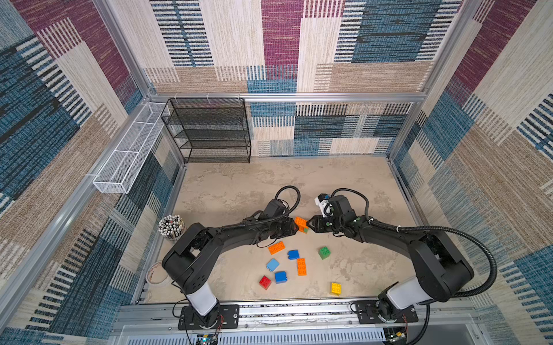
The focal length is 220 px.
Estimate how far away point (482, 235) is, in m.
0.72
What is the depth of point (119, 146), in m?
0.74
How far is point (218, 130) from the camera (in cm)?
112.5
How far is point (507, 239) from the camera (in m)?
0.64
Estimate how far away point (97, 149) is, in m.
0.69
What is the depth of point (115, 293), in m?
0.76
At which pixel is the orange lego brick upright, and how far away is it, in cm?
(301, 268), 84.9 cm
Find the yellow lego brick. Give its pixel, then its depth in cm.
(336, 289), 77.2 cm
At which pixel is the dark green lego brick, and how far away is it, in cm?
(324, 252), 85.8 cm
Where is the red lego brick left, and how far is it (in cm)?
(265, 282), 78.8 cm
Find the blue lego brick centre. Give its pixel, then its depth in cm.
(293, 254), 89.5 cm
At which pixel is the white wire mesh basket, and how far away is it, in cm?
(122, 168), 73.2 cm
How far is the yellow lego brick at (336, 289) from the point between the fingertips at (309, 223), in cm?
26.0
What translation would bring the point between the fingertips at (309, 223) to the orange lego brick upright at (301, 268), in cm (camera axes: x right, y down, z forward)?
-4.0, 16.3, -6.2
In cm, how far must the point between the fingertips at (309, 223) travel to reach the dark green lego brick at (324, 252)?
12.7
